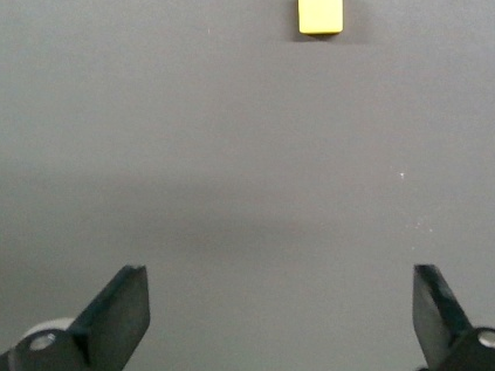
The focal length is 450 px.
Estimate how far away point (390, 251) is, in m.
0.605
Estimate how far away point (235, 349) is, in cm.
63.7
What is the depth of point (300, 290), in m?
0.620
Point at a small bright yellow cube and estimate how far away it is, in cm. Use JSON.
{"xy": [320, 2], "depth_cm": 51.7}
